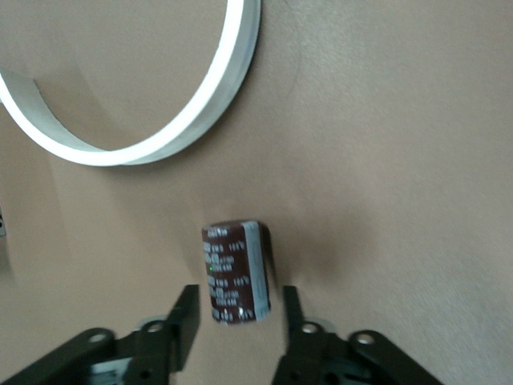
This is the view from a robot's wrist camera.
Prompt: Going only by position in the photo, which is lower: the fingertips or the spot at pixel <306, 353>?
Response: the spot at pixel <306, 353>

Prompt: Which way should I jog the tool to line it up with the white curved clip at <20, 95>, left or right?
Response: left

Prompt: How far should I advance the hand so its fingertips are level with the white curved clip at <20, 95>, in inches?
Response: 1 in

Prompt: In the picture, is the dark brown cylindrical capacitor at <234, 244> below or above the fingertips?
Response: above

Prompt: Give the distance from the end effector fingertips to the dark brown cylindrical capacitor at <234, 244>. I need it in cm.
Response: 5 cm

